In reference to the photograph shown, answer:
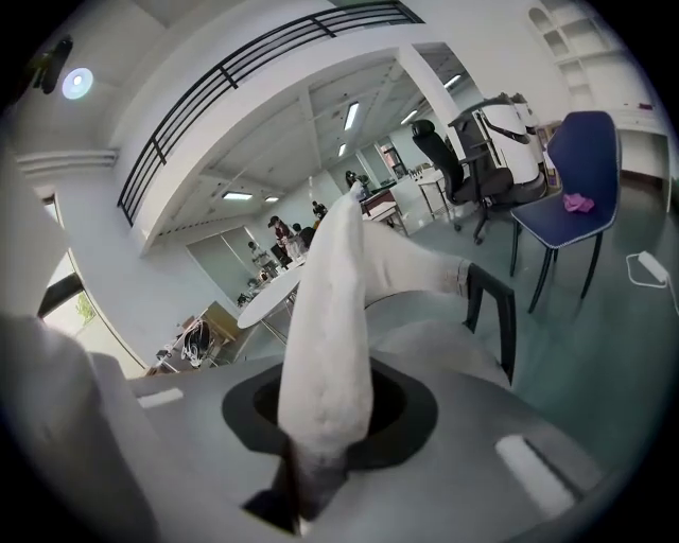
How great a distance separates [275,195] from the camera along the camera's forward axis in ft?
16.715

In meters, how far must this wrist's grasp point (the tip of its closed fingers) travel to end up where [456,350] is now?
0.371

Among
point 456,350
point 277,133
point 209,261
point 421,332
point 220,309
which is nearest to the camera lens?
point 456,350

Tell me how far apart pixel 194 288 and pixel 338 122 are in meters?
5.067

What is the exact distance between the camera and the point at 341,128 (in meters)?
3.495

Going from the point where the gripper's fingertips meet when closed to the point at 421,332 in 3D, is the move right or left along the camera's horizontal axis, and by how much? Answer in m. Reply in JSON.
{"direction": "right", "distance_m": 0.248}

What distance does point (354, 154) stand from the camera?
4976 millimetres

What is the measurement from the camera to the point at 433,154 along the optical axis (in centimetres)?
101.3

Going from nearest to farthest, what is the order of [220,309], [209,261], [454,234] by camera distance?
[454,234] < [220,309] < [209,261]

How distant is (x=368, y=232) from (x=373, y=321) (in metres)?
0.912

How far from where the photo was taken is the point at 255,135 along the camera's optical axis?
6.524ft

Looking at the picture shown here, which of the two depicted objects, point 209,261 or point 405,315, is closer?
point 405,315

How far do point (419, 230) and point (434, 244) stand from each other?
0.563 m

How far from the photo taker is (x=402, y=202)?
413.0 cm

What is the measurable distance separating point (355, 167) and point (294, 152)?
2456mm

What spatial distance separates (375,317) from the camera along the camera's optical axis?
122.3 centimetres

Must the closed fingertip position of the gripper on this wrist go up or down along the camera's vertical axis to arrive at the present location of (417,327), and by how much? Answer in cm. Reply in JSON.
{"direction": "down", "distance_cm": 12.3}

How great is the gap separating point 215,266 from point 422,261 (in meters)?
4.751

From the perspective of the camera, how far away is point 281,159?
11.374 feet

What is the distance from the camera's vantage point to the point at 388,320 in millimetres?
1118

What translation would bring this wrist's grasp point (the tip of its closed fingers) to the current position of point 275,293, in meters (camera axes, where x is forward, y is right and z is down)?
(0.695, -0.320, 0.071)

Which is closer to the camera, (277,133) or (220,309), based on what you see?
(277,133)

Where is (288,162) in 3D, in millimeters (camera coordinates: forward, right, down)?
(3858, -1381, -2948)

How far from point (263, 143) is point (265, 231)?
10.998 ft

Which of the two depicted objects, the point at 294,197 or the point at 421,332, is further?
the point at 294,197

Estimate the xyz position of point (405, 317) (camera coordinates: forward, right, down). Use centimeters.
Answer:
(104.6, 47.1, 33.6)

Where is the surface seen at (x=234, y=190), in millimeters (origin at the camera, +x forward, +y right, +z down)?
(3304, -2518, -1936)
